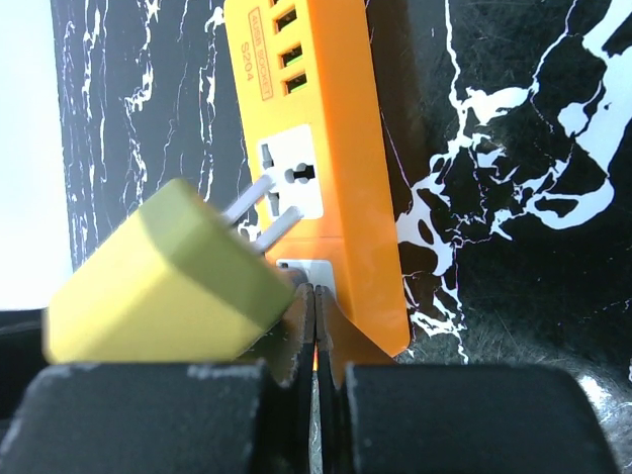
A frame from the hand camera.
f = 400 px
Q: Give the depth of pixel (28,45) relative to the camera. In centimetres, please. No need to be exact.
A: Somewhere near 47cm.
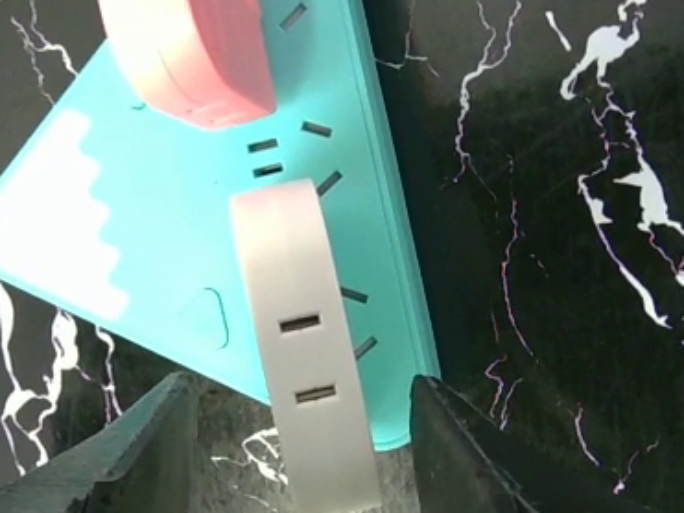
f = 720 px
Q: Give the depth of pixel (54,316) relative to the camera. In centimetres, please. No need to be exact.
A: Somewhere near 25cm.
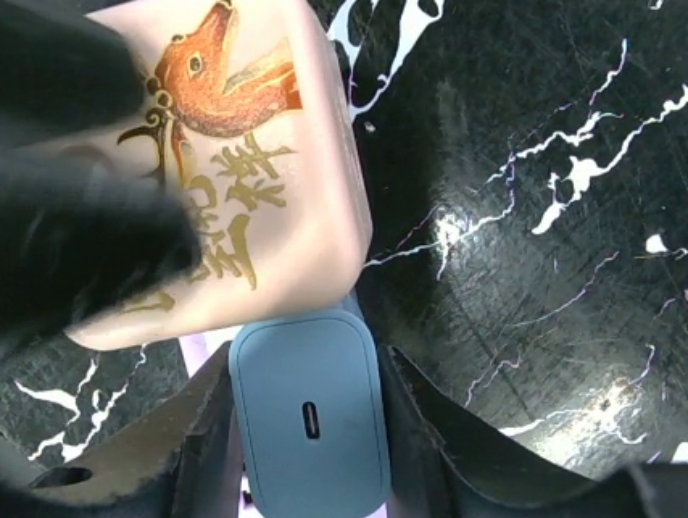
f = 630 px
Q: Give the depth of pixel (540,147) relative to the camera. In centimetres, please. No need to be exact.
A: Somewhere near 19cm.
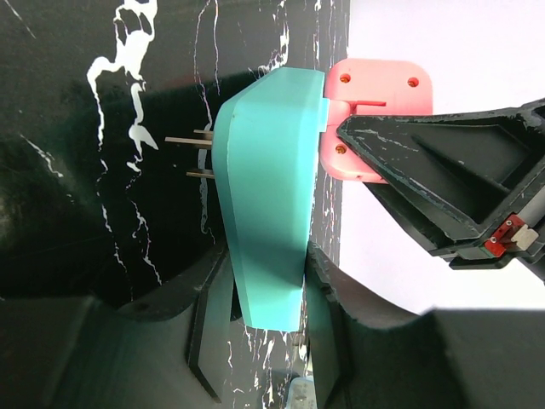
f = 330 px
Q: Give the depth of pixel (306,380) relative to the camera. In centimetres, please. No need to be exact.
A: Somewhere near 30cm.
